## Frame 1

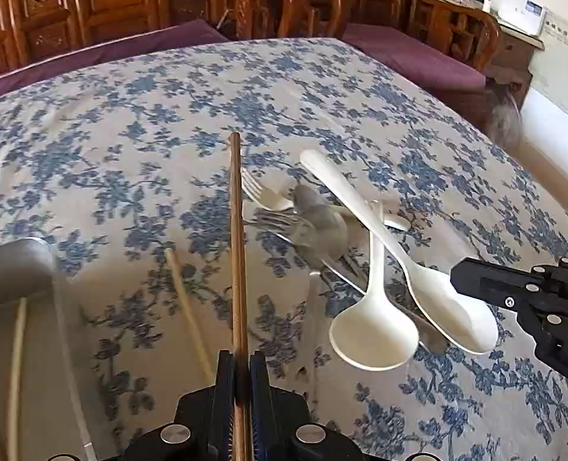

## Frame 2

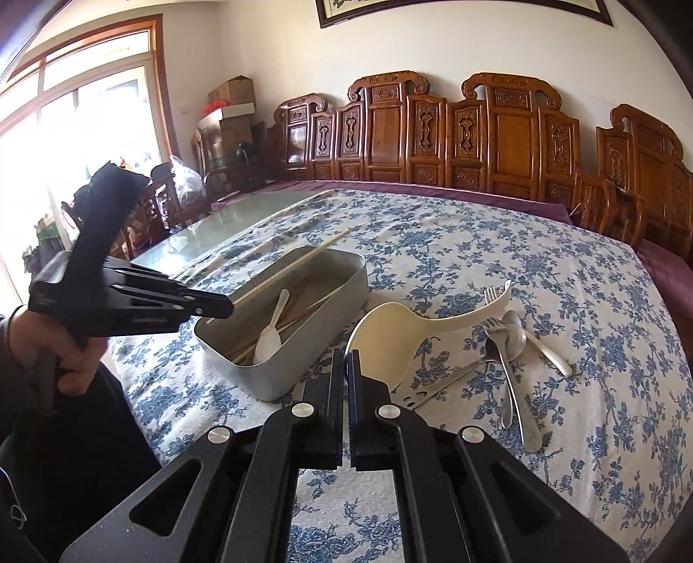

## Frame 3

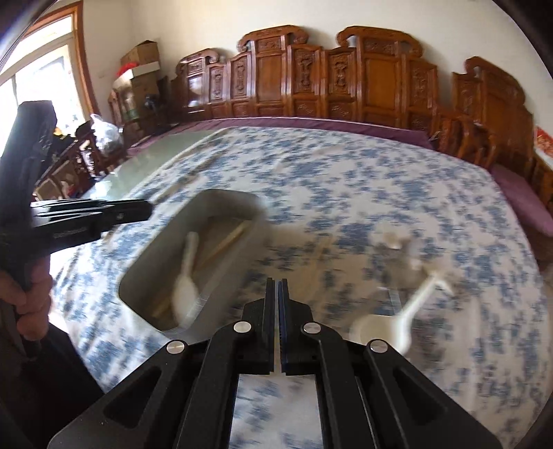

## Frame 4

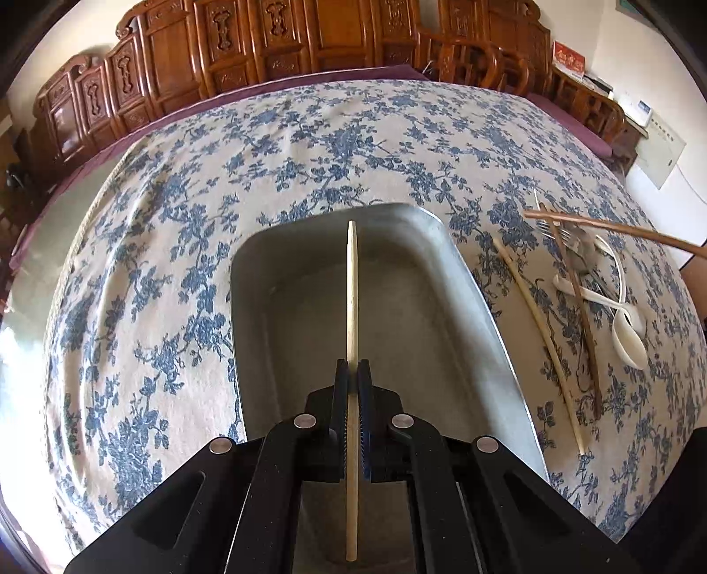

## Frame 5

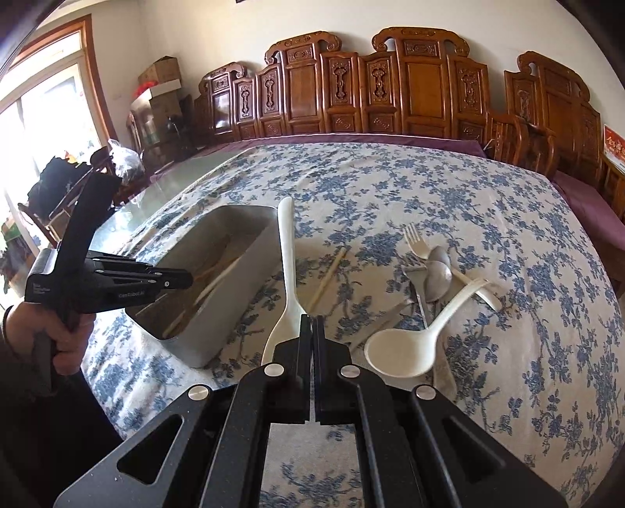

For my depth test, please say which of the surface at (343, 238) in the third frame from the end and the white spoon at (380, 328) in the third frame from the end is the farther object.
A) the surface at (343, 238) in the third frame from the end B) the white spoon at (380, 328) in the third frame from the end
A
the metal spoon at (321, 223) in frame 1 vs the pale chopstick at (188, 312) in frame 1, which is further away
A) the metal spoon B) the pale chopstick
A
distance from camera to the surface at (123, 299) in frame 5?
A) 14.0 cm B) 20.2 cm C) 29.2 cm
A
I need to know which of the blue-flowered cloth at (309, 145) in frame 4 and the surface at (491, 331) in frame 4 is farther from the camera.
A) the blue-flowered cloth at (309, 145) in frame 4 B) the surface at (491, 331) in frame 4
A
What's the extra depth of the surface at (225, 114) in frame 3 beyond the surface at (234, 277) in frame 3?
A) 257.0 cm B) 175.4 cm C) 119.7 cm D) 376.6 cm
C
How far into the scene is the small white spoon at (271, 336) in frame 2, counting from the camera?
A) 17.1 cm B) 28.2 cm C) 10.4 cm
B
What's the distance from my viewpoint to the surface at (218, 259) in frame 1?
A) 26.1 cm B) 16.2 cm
A
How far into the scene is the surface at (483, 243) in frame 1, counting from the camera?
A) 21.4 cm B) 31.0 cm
B
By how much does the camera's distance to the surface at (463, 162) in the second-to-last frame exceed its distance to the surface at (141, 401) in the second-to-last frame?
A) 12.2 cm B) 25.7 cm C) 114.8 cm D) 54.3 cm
A
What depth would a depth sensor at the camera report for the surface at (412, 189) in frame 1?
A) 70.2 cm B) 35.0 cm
B
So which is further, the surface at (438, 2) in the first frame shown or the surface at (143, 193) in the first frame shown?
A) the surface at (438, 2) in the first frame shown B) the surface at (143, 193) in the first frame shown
A
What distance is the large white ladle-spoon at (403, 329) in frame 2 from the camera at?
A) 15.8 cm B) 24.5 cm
A
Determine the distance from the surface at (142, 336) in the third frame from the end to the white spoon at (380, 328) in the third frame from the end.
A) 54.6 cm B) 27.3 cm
B
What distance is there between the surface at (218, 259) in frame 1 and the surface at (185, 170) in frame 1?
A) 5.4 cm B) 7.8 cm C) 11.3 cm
C
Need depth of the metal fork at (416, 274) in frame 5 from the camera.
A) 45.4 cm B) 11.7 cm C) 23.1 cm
C
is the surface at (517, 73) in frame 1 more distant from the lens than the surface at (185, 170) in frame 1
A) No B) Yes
B
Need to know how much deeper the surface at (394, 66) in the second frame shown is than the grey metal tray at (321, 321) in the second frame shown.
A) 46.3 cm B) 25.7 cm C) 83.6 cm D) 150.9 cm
C
